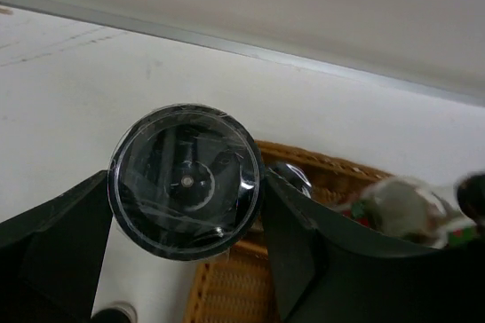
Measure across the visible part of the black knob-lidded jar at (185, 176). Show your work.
Actual span ≈ 6.2 cm
Endpoints: (185, 104), (185, 260)
Apparent span = 260 - 104 = 156 px
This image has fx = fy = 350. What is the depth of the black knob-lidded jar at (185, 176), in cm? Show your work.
Depth = focal length × actual span / apparent span = 350 × 6.2 / 156 = 13.9 cm
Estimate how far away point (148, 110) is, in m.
0.480
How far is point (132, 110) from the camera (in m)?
0.477
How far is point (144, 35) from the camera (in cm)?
52.4
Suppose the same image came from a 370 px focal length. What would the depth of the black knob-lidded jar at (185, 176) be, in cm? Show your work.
Depth = focal length × actual span / apparent span = 370 × 6.2 / 156 = 14.7 cm
